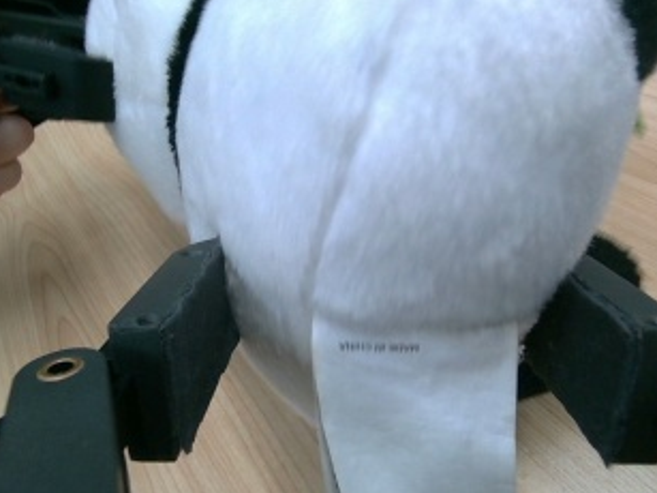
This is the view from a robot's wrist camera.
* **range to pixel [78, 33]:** 0.230 metres.
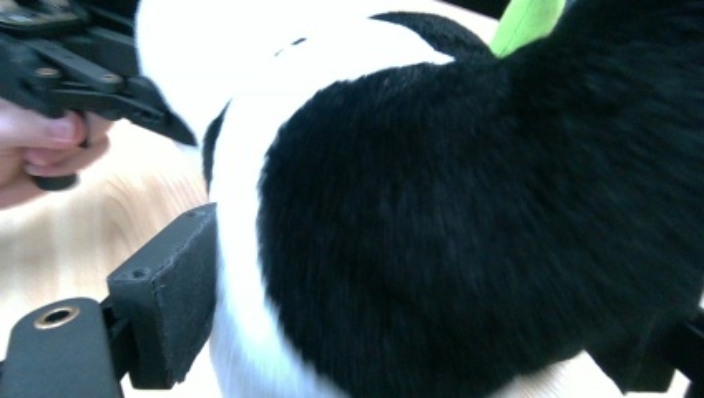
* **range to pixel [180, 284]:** 0.071 metres.
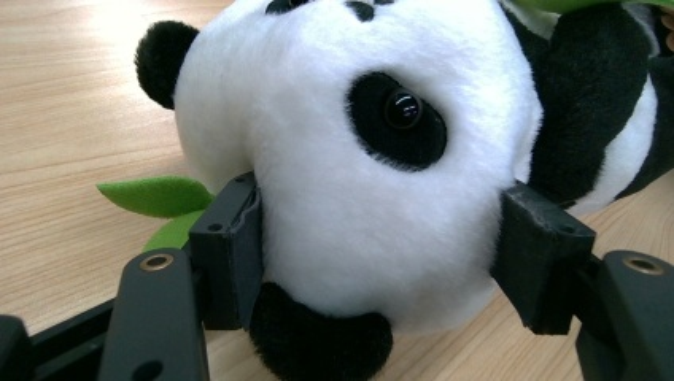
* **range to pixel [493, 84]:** 0.093 metres.
